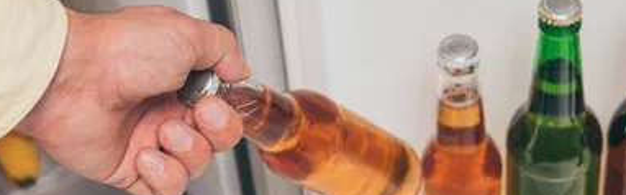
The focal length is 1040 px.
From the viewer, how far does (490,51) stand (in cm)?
81

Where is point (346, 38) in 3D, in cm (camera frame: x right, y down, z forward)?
(3, -5, 85)

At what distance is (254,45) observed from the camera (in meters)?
0.86

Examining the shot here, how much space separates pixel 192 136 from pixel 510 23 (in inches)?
10.0

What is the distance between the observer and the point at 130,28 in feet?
2.28

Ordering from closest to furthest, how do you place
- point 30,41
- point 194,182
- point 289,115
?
point 30,41 → point 289,115 → point 194,182

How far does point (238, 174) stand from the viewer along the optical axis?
1000 mm

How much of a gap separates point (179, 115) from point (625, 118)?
1.09 ft

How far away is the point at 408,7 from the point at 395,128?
0.49 feet

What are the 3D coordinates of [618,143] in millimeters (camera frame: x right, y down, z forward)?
(234, 35, 798)

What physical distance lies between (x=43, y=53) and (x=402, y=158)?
33 cm

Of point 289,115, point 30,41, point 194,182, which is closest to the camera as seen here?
point 30,41

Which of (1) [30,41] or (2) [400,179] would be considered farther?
(2) [400,179]

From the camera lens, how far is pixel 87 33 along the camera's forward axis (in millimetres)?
685

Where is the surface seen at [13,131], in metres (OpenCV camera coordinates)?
(-0.28, 0.03, 0.97)

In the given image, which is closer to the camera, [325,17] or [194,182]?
[325,17]

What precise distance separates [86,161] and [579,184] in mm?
380

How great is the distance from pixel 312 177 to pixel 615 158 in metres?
0.24

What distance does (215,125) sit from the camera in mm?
682

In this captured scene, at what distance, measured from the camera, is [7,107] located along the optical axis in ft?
2.15

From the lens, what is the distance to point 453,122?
2.63 feet

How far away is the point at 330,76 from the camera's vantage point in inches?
35.0

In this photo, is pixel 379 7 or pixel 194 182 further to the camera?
pixel 194 182
